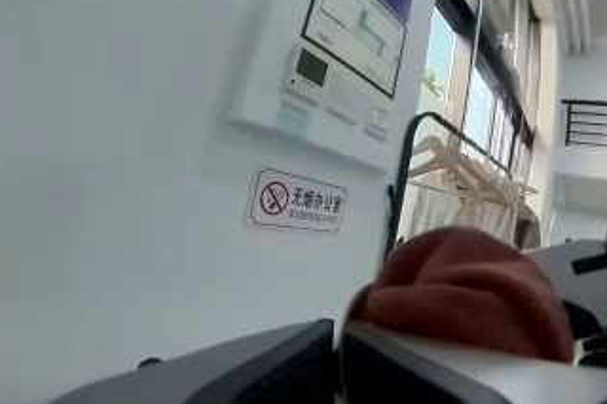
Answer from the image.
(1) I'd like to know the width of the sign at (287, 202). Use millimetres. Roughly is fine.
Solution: about 108 mm
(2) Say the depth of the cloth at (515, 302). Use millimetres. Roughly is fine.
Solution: about 89 mm
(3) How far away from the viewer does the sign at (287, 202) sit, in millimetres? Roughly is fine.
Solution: about 575 mm
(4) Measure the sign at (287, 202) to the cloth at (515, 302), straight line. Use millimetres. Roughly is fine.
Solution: about 508 mm
